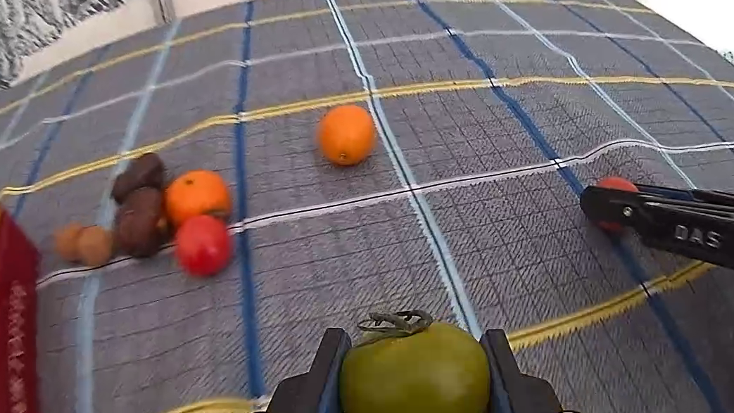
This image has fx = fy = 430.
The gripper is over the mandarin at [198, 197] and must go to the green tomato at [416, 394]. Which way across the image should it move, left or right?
right
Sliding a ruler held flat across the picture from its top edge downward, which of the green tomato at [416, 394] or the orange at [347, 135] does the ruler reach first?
the orange
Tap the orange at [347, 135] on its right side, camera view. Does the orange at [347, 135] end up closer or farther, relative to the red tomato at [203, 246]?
closer
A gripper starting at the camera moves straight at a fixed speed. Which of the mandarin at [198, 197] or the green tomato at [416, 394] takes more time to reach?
the mandarin
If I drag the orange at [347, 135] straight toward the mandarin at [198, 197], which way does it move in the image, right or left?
left
